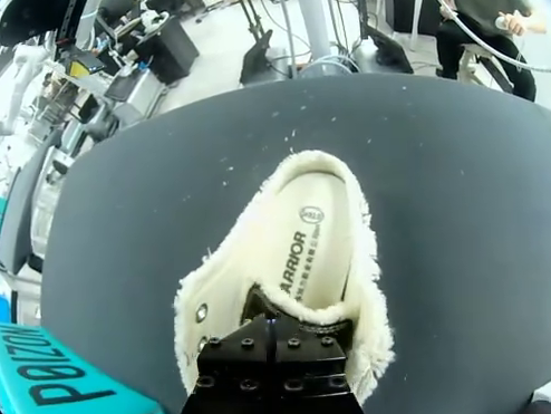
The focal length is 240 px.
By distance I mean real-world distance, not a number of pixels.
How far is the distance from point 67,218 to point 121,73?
6.608 feet

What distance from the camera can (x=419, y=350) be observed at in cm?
12.9

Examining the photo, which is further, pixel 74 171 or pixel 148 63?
pixel 148 63

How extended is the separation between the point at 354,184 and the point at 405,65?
0.97 metres

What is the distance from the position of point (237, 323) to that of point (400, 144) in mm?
205

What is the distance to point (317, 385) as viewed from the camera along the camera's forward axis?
60 mm

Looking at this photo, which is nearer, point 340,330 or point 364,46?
point 340,330

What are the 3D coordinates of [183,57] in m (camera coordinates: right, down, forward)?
(-0.811, -1.389, 1.717)

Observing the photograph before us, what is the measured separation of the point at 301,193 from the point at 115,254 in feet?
0.80

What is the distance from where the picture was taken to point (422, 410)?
106 mm

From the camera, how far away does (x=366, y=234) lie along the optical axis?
0.12m

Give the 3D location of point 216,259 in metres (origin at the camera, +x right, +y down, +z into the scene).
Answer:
(-0.027, 0.024, 0.104)

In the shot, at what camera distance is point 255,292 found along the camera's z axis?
0.12 meters

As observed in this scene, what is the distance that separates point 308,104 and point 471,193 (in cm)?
19.1

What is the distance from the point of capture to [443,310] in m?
0.14

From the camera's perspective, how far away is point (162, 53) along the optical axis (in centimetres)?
152.1

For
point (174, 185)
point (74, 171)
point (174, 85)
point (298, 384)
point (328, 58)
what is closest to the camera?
point (298, 384)

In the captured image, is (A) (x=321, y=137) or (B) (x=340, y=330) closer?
(B) (x=340, y=330)

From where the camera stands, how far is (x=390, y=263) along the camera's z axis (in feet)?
0.53

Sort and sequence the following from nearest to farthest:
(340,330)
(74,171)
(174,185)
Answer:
(340,330) → (174,185) → (74,171)

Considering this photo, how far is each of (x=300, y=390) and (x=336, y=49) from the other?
124.7 centimetres

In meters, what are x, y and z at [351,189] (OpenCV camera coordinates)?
(0.048, -0.012, 0.144)

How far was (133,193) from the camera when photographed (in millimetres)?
272
